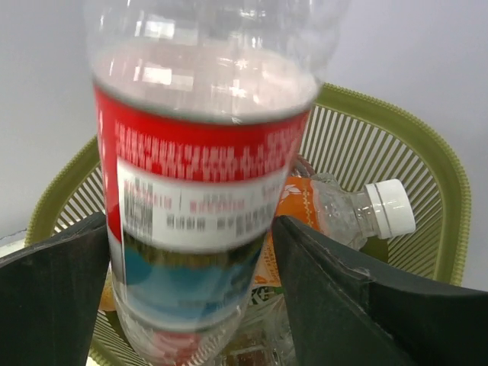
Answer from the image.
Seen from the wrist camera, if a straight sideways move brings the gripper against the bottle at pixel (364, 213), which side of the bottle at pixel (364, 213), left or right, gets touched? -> left
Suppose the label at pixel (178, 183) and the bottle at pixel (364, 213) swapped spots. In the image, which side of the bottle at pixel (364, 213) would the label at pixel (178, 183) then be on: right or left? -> right
